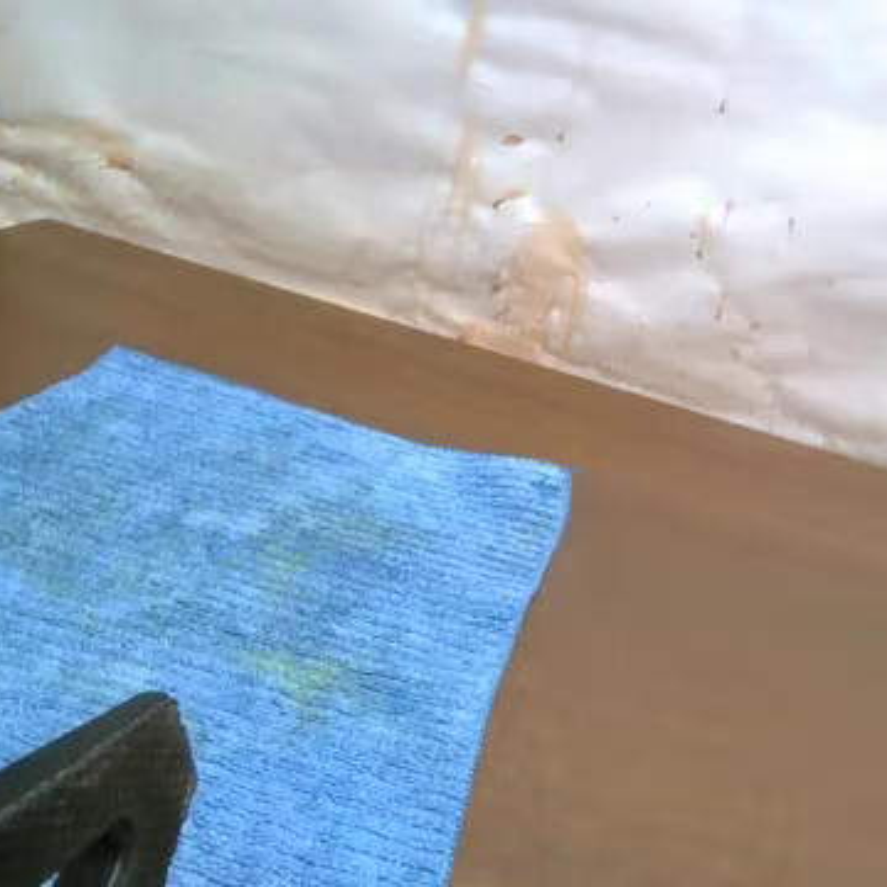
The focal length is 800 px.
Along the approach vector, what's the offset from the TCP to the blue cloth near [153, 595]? Around 7.3 inches to go.
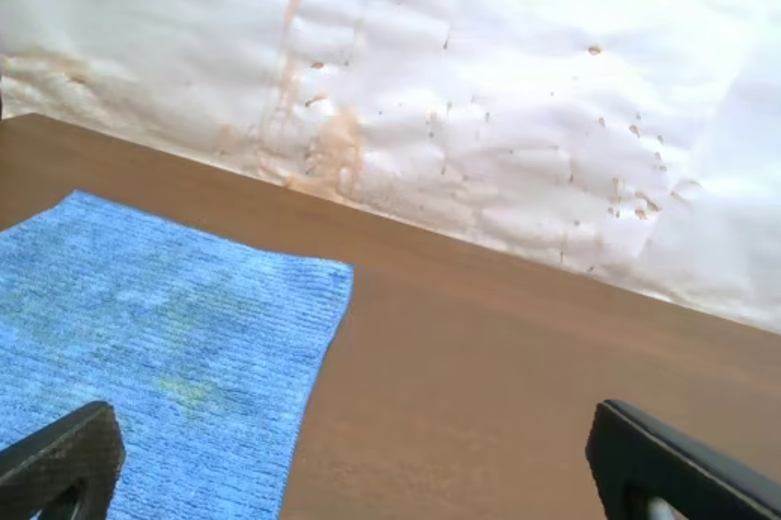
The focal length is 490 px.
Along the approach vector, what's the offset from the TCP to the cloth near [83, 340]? Around 7.2 inches to go.
